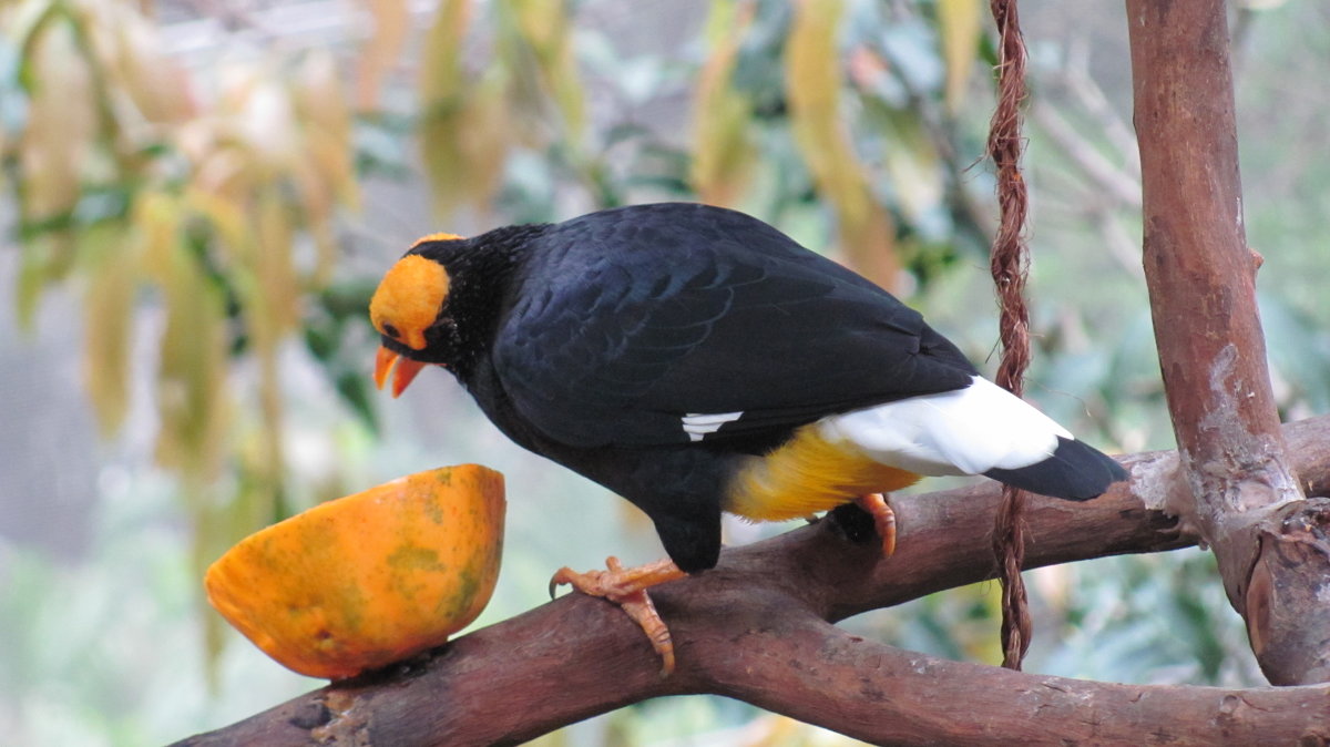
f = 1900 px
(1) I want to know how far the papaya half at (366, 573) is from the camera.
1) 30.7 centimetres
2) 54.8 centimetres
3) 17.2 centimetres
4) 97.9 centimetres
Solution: 2) 54.8 centimetres
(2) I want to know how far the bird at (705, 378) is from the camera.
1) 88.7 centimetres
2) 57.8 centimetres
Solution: 2) 57.8 centimetres
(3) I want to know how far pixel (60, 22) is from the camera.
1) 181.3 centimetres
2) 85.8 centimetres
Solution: 2) 85.8 centimetres
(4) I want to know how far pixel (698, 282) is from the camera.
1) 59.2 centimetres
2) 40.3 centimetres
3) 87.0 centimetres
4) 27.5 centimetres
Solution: 1) 59.2 centimetres
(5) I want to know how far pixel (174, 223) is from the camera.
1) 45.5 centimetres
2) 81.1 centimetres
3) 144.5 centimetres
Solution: 2) 81.1 centimetres
